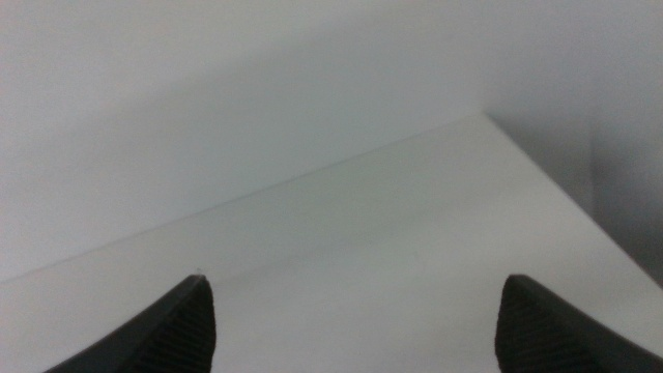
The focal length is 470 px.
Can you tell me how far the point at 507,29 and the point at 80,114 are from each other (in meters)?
0.554

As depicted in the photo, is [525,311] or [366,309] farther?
[366,309]

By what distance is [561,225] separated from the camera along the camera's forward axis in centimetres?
42.7

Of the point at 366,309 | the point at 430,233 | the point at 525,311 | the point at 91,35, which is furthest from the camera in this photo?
the point at 91,35

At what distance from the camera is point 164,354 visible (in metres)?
0.088

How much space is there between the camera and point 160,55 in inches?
22.61

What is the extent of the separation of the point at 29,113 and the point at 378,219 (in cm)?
45.7

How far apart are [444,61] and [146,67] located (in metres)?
0.377

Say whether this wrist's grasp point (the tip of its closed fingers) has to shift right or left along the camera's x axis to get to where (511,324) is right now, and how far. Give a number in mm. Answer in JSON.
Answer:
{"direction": "right", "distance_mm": 36}

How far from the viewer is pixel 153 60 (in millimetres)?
576

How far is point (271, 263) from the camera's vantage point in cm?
51.6

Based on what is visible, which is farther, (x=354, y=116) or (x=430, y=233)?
(x=354, y=116)

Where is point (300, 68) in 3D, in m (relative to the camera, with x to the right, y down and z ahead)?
(-0.039, -0.149, 0.599)

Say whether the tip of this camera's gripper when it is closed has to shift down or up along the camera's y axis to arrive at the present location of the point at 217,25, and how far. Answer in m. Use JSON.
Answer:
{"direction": "up", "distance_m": 0.223}

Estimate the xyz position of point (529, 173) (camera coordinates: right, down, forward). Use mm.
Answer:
(212, -13, 503)

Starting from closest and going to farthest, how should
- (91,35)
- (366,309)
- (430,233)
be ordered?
(366,309) < (430,233) < (91,35)

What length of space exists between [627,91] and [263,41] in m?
0.447

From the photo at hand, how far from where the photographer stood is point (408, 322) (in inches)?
15.20

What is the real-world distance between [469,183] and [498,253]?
0.119 metres

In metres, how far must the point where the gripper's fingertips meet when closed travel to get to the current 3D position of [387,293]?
0.311

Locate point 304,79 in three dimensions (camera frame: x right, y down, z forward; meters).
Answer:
(-0.036, -0.137, 0.607)

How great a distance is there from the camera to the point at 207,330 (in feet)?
0.369

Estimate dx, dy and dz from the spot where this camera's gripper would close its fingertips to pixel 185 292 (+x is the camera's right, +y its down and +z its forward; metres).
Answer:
(-0.039, -0.008, -0.015)

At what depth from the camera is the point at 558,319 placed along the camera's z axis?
92mm

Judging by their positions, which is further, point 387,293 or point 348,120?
point 348,120

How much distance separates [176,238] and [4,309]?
247 millimetres

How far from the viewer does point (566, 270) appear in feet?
1.261
